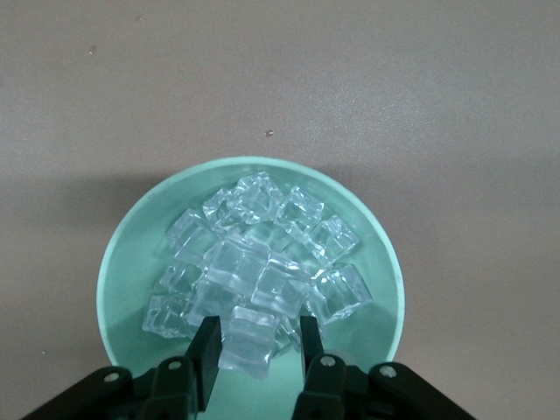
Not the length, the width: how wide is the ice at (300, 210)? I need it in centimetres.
2.0cm
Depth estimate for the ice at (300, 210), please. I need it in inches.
6.4in
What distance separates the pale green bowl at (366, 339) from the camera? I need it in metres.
0.161m
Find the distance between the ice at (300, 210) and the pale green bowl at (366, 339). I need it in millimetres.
69mm
